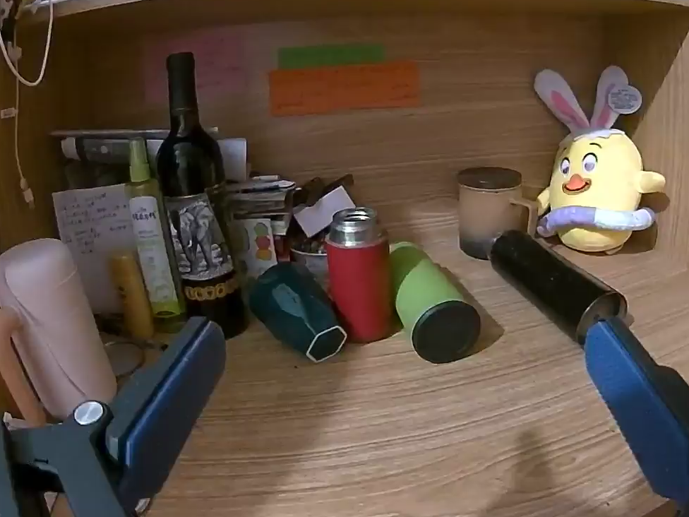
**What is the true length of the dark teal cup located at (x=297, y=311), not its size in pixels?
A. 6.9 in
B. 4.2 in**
B

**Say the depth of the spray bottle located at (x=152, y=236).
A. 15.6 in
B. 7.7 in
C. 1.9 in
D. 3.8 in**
A

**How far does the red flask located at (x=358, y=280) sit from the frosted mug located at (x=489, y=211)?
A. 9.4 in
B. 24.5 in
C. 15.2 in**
A

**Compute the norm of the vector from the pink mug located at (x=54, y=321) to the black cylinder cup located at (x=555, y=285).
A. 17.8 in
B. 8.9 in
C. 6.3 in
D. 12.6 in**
A

